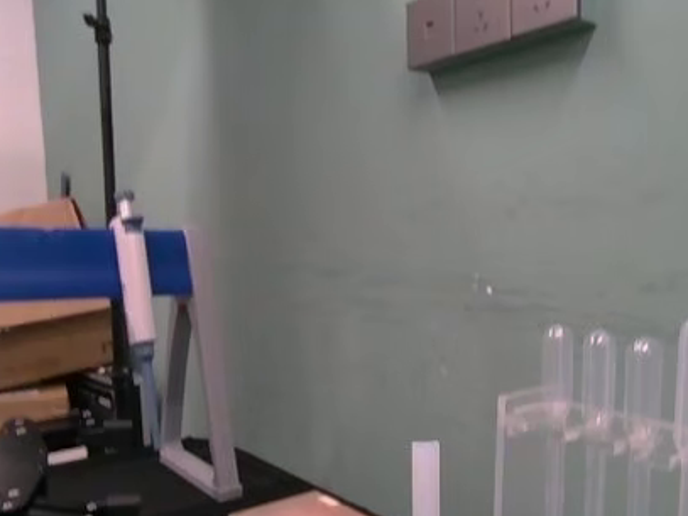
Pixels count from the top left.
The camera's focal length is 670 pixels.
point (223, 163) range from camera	55.3 inches
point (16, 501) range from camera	14.1 inches
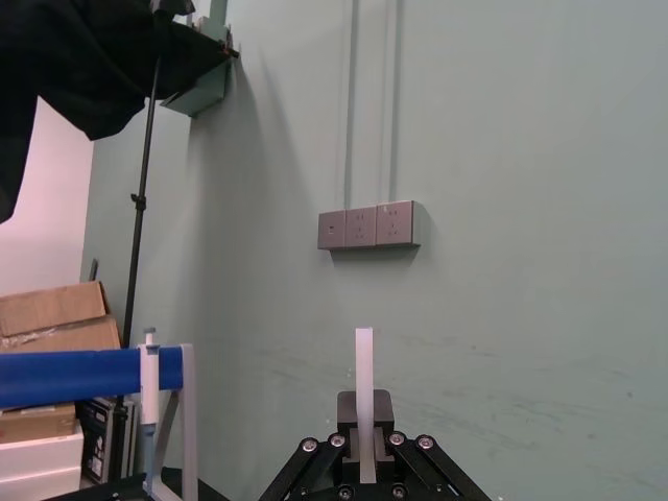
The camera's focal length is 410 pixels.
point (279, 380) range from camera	42.4 inches
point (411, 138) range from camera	34.0 inches
